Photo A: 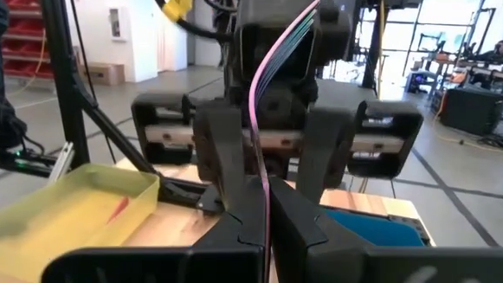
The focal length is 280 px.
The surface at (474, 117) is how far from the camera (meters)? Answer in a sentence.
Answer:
From the lens, the surface at (474, 117) is about 3.88 m away.
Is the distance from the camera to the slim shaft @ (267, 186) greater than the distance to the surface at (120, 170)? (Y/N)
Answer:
N
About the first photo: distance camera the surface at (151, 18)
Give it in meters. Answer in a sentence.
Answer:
From where the picture was taken, the surface at (151, 18) is about 5.36 m away.
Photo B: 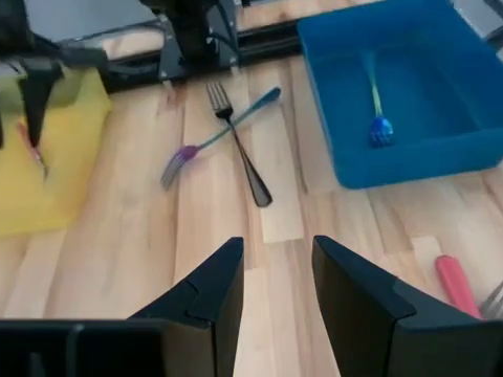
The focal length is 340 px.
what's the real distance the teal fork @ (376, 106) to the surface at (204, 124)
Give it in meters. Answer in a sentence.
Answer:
distance from the teal fork @ (376, 106) to the surface at (204, 124) is roughly 0.22 m
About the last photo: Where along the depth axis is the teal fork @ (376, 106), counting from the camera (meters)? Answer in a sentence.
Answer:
The teal fork @ (376, 106) lies at roughly 0.41 m from the camera.
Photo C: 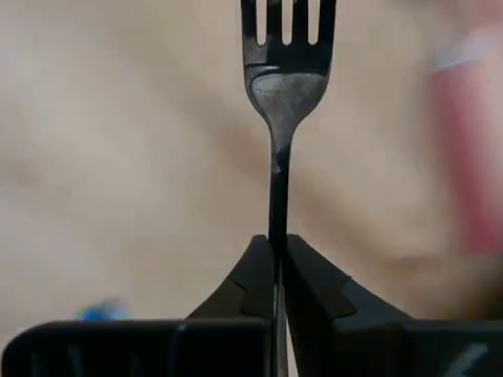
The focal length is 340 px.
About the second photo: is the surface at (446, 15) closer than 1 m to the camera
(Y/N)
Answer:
Y
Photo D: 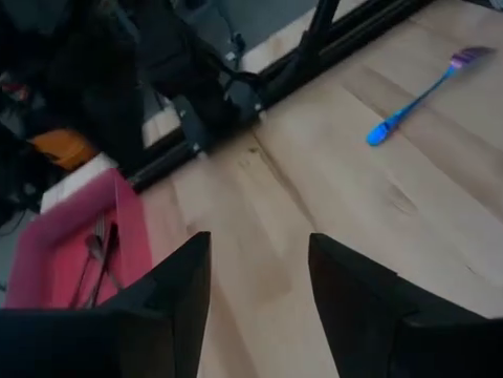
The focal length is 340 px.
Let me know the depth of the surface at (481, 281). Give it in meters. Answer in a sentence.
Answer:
The distance between the lens and the surface at (481, 281) is 0.27 m.
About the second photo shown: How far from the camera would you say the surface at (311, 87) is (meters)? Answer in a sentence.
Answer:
The surface at (311, 87) has a depth from the camera of 0.43 m.
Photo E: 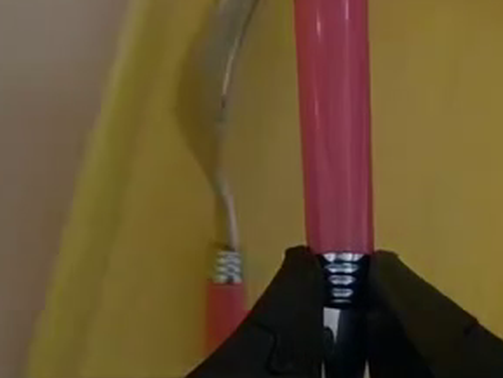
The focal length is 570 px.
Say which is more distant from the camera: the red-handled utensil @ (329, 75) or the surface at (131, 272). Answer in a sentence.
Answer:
Of the red-handled utensil @ (329, 75) and the surface at (131, 272), the one with the larger depth is the surface at (131, 272).
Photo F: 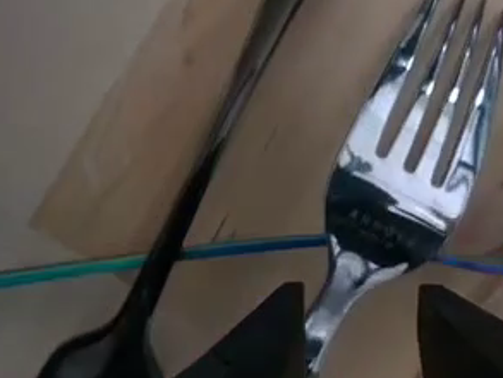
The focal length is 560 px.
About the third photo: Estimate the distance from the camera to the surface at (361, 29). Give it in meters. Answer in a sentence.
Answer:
The distance between the lens and the surface at (361, 29) is 0.17 m.
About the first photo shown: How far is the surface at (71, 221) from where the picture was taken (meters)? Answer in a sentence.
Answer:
Relative to the camera, the surface at (71, 221) sits at a depth of 0.52 m.
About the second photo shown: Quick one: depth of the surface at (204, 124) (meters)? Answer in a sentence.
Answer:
The surface at (204, 124) is at a depth of 0.46 m.
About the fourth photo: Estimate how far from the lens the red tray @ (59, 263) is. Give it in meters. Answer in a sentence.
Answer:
The red tray @ (59, 263) sits 0.51 m from the camera.
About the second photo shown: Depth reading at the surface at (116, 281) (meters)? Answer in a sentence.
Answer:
The depth of the surface at (116, 281) is 0.35 m.
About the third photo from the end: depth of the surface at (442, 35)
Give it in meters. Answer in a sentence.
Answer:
The depth of the surface at (442, 35) is 0.44 m.
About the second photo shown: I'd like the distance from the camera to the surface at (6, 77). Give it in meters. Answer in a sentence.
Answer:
The surface at (6, 77) has a depth from the camera of 0.52 m.
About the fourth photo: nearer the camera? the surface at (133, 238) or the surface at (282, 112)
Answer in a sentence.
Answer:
Of the surface at (133, 238) and the surface at (282, 112), nearest the camera position is the surface at (133, 238).
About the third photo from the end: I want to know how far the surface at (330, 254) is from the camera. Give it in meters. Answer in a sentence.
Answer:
The camera sees the surface at (330, 254) at a depth of 0.09 m.
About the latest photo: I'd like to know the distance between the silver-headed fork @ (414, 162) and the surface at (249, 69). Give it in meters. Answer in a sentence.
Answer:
Measured point to point, the silver-headed fork @ (414, 162) and the surface at (249, 69) are 0.04 m apart.
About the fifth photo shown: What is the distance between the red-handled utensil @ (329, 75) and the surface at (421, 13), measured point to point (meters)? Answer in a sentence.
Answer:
From the red-handled utensil @ (329, 75) to the surface at (421, 13) it is 0.11 m.
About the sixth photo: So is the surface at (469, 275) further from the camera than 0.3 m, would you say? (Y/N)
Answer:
N
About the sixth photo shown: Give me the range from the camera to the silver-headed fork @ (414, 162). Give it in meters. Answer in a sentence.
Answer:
The distance from the camera to the silver-headed fork @ (414, 162) comes out to 0.11 m.
